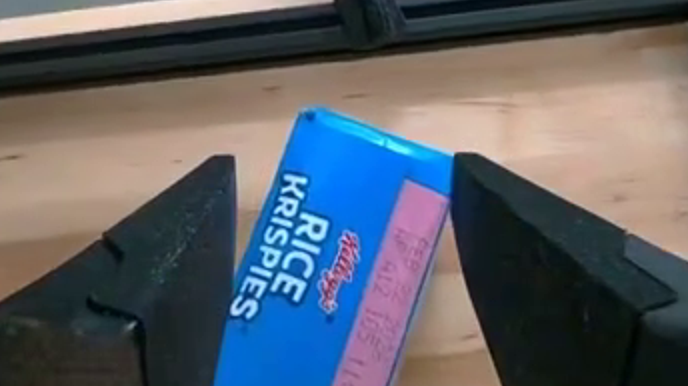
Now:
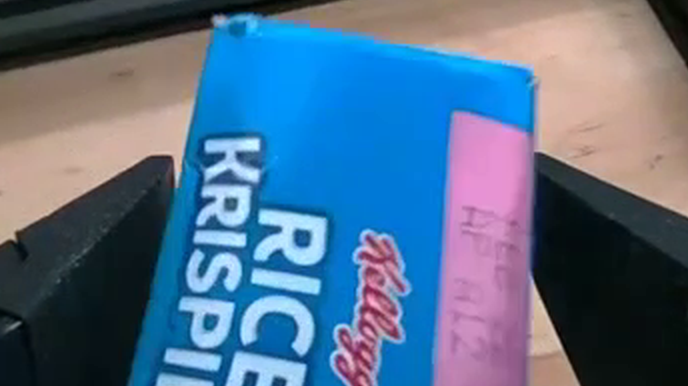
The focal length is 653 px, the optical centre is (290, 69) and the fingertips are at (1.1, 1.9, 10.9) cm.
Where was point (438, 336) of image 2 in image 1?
[368, 283]
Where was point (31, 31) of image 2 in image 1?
[205, 54]
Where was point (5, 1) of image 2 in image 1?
[185, 32]
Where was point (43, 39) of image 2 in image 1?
[214, 60]
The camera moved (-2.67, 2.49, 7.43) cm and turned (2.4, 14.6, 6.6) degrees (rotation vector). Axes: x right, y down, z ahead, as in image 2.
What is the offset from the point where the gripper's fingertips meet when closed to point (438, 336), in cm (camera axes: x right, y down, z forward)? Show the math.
Same point in image 1: (368, 283)
Lens distortion: small
Without the rotation = (368, 283) rotated by (-2.4, -14.6, -6.6) degrees = (227, 312)
Shift in x = 227 − 438 = -211 px
Pixels from centre = 227 − 290 = -63 px
Depth = (focal length × move right − pixels from centre × move ahead) ÷ shift = (653 × (-2.67) − (-63) × 7.43) ÷ (-211) = (-1743.51 − (-468.09)) ÷ (-211) = -1275.42 ÷ (-211) = 6.0 cm
Right of the camera = (x − centre x) × depth ÷ focal length = (438 − 290) × 6.0 ÷ 653 = 1.4 cm
Down from the camera = (y − centre y) × depth ÷ focal length = (336 − 69) × 6.0 ÷ 653 = 2.5 cm
From the fingertips = (right, down, depth) − fingertips = (1.4, 2.5, 6.0) − (1.1, 1.9, 10.9) = (0.3, 0.6, -4.9) cm
Would the fingertips close on that exact spot? maybe
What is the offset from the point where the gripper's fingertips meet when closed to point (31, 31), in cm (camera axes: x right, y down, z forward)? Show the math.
Same point in image 1: (205, 54)
Lens distortion: small
Without the rotation = (205, 54) rotated by (-2.4, -14.6, -6.6) degrees = (27, 102)
Shift in y = 102 − 31 = 71 px
Pixels from centre = 102 − 69 = 33 px
Depth = (focal length × move down − pixels from centre × move ahead) ÷ shift = (653 × 2.49 − 33 × 7.43) ÷ 71 = (1625.97 − 245.19) ÷ 71 = 1380.78 ÷ 71 = 19.4 cm
Right of the camera = (x − centre x) × depth ÷ focal length = (31 − 290) × 19.4 ÷ 653 = -7.7 cm
Down from the camera = (y − centre y) × depth ÷ focal length = (31 − 69) × 19.4 ÷ 653 = -1.1 cm
From the fingertips = (right, down, depth) − fingertips = (-7.7, -1.1, 19.4) − (1.1, 1.9, 10.9) = (-8.8, -3.0, 8.5) cm
Would the fingertips close on that exact spot? no
